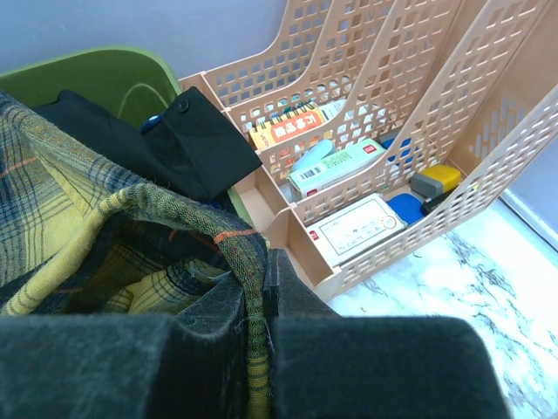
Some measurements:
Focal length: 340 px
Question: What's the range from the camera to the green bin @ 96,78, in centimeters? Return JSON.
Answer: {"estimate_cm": 37.5}

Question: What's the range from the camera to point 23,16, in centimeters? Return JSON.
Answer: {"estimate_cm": 34.9}

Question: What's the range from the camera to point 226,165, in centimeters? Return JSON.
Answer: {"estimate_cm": 25.9}

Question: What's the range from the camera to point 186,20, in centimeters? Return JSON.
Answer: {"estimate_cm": 43.6}

